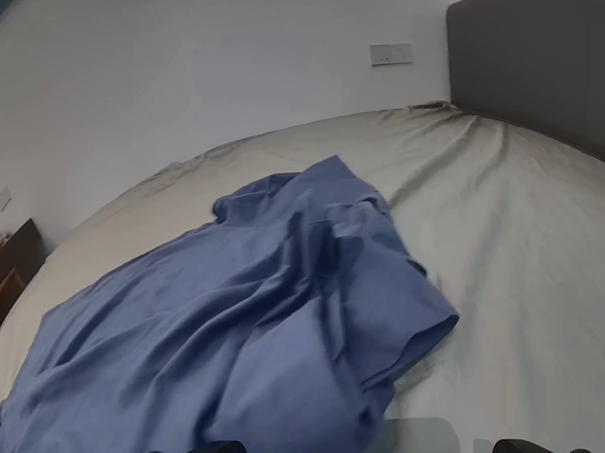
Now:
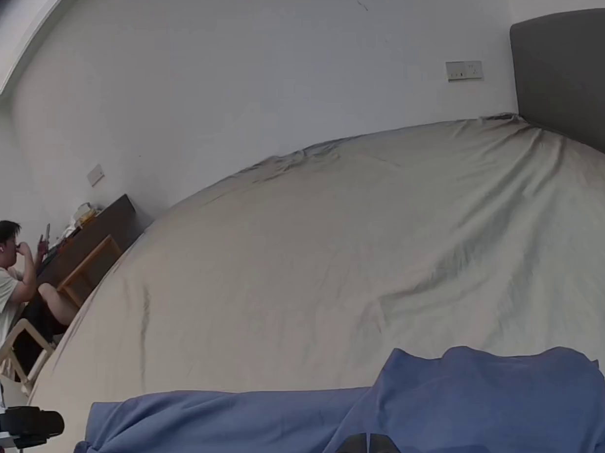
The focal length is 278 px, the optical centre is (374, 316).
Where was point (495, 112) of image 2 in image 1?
[424, 101]
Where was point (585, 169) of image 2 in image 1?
[537, 155]
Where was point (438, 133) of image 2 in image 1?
[356, 123]
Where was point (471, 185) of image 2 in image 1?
[384, 179]
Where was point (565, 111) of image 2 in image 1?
[506, 94]
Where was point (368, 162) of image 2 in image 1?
[263, 161]
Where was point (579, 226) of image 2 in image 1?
[549, 232]
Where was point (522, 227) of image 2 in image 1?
[462, 239]
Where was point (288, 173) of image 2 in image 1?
[179, 182]
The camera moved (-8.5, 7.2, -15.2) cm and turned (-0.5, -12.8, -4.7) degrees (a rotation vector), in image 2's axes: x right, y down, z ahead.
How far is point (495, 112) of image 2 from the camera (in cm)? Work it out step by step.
In image 1: (424, 101)
Lens distortion: too large to triangulate
Estimated depth ≈ 104.2 cm
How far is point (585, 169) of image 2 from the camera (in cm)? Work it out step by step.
In image 1: (537, 155)
Lens distortion: too large to triangulate
Estimated depth ≈ 50.6 cm
